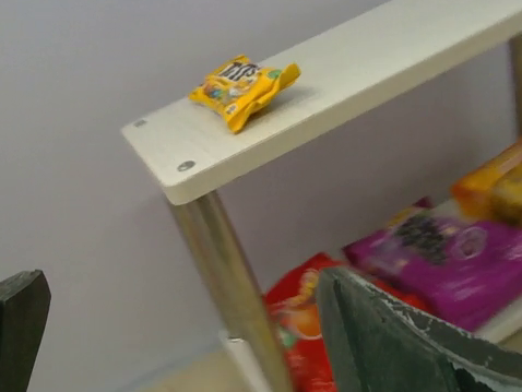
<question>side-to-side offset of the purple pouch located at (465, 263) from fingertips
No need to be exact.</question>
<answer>26cm to the right</answer>
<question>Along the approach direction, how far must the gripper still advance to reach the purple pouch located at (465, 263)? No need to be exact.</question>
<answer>~18cm</answer>
